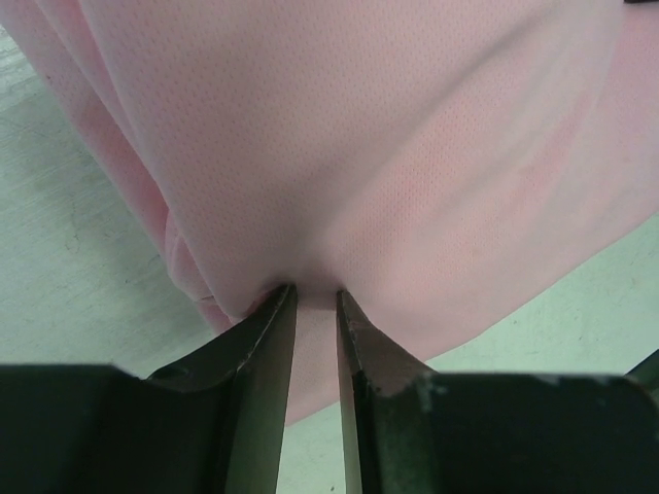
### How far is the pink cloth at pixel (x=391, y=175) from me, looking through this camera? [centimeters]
13.3 centimeters.

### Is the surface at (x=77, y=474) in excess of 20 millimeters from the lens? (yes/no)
Yes.

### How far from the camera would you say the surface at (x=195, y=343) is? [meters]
0.148 meters.

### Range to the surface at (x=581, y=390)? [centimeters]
3.3 centimeters.

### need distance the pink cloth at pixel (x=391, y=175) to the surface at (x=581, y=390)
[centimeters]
10.6 centimeters.

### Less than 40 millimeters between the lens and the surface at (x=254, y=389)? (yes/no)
No.

